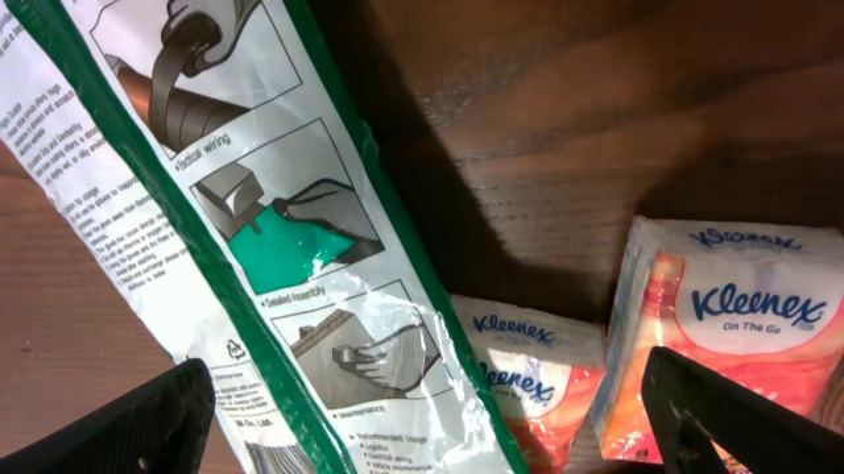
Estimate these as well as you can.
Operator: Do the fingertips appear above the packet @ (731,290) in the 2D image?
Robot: no
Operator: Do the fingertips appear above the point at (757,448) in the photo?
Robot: yes
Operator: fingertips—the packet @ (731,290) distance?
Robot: 7.9 centimetres
